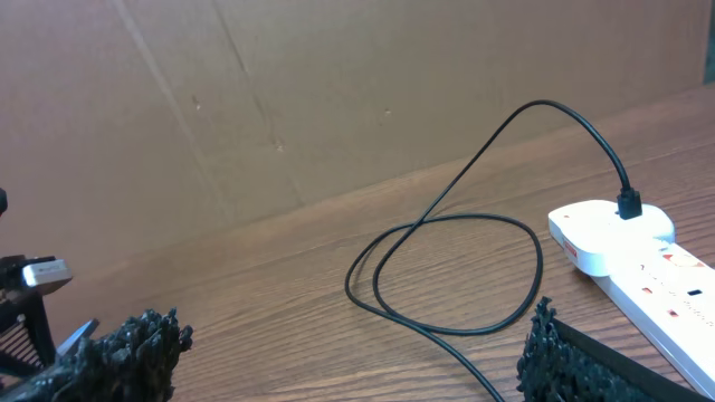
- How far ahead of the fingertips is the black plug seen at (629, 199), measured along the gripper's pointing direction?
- 6.8in
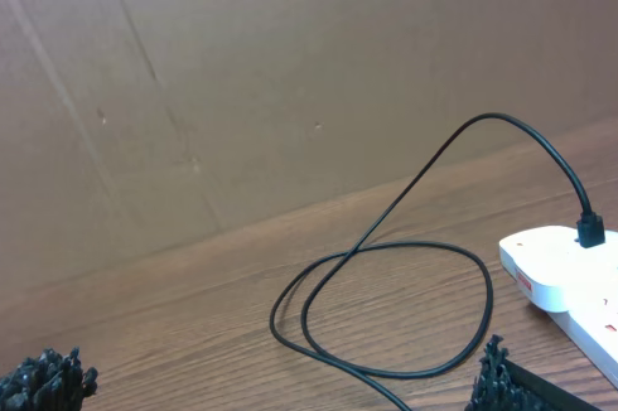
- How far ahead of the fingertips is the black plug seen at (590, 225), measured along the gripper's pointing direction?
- 6.8in
